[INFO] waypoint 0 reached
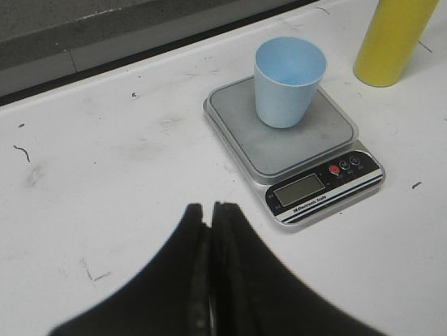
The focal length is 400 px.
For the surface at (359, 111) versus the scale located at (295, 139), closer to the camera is the scale located at (295, 139).
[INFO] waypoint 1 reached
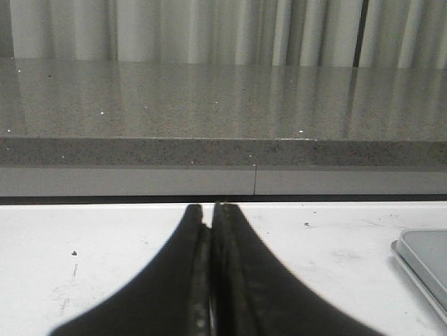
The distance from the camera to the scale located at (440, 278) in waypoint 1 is 37.2 cm.
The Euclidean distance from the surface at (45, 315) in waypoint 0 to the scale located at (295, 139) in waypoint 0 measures 31.0 cm.
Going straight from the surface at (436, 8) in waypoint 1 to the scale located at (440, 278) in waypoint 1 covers 101.8 cm.
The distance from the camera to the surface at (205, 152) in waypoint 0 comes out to 48.8 cm.
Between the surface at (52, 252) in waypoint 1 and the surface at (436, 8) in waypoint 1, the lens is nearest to the surface at (52, 252) in waypoint 1.
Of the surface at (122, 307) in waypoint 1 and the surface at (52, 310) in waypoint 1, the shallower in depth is the surface at (122, 307) in waypoint 1.
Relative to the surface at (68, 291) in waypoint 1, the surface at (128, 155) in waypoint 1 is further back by 13.3 cm.
